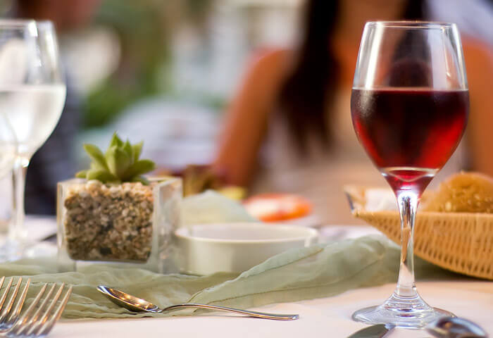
1. What length does the white bowl at pixel (236, 245) have? Use cm. Answer in a sentence.
The longest side of the white bowl at pixel (236, 245) is approximately 11.2 centimetres.
2. For this photo, is the orange food on plate or the woven wicker basket at pixel (438, 236) closer to the camera? Answer in a sentence.
Measured from the camera, the closer of the orange food on plate and the woven wicker basket at pixel (438, 236) is the woven wicker basket.
3. how big is the orange food on plate lengthwise
Use cm. Answer in a sentence.
End to end, the orange food on plate spans about 7.2 centimetres.
4. The white bowl at pixel (236, 245) — depth? Use cm. Answer in a sentence.
From the lens, the white bowl at pixel (236, 245) is about 81.8 centimetres away.
